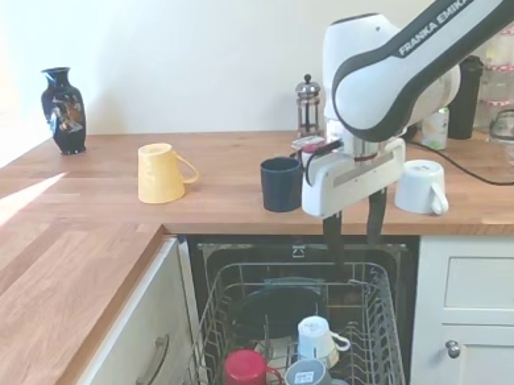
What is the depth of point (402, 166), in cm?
82.0
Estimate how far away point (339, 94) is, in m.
0.60
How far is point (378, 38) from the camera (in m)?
0.66
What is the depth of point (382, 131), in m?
0.58
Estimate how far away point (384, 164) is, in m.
0.79
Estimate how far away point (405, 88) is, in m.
0.55
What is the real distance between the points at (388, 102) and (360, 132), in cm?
4.9
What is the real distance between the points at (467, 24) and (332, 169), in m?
0.27
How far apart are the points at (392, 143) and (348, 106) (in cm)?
20.9
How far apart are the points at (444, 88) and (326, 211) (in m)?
0.22
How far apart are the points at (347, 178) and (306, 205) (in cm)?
7.0
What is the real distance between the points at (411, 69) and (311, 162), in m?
0.20
